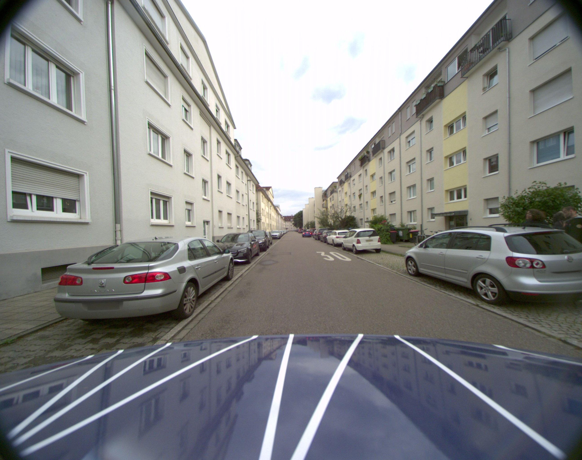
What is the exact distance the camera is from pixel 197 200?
1338cm

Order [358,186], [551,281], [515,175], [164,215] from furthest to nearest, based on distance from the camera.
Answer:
1. [358,186]
2. [515,175]
3. [164,215]
4. [551,281]

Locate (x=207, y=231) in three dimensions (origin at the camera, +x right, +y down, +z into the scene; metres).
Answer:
(-6.50, -0.10, 15.64)

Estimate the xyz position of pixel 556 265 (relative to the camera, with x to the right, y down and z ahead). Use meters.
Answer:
(4.61, 0.57, 3.56)

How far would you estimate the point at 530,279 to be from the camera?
3.59m

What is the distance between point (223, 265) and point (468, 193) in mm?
17742

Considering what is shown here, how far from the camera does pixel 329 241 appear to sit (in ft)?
66.3

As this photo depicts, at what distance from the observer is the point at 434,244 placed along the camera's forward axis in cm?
597

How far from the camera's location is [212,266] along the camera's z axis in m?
4.97

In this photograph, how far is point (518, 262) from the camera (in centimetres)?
372

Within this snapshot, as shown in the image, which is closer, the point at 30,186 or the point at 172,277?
the point at 172,277

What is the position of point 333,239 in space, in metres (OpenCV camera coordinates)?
(3.74, 0.68, 18.46)

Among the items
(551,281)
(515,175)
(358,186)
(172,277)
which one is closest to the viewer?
(172,277)

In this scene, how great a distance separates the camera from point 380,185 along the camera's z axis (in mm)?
29659

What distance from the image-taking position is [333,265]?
30.7 feet

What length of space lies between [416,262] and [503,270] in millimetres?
2607

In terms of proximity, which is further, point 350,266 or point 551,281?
point 350,266

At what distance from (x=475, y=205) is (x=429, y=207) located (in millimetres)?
4814

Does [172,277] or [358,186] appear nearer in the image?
[172,277]

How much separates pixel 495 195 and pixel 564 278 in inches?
512

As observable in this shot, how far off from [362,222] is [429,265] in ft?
110

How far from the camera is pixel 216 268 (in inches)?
201

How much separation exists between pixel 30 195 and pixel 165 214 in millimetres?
5299
